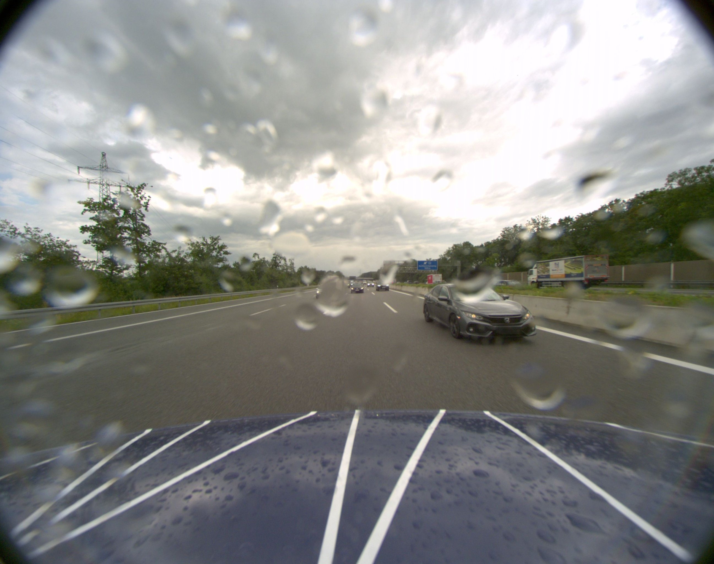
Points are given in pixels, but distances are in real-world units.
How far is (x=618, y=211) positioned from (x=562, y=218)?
18044 mm

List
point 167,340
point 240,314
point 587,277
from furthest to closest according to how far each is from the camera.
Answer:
1. point 587,277
2. point 240,314
3. point 167,340

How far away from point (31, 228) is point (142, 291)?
13.5 m

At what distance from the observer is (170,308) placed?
63.4 ft

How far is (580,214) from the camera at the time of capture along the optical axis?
59013 mm

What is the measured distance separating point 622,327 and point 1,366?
1480 cm

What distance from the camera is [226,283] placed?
1462 inches

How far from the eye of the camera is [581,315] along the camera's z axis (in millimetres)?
7553

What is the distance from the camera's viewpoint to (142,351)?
259 inches

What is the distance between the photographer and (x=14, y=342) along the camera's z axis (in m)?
8.16

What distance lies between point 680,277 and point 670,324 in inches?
1367

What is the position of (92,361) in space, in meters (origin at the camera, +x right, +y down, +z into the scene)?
(-6.16, 1.78, 5.81)

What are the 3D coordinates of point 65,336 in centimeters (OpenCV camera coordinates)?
(-1043, 185, 892)

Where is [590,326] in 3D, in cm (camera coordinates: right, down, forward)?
(666, 120, 720)

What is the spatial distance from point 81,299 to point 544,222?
237 ft

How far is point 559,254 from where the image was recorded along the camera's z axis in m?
48.3

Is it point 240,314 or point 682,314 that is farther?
point 240,314

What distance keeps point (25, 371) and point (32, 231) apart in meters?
32.4

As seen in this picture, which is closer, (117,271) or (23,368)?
(23,368)

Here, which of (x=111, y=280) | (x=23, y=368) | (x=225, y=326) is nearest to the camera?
(x=23, y=368)

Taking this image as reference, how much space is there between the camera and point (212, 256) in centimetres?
3932

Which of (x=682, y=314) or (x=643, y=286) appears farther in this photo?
(x=643, y=286)

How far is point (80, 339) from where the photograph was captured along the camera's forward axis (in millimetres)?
8336
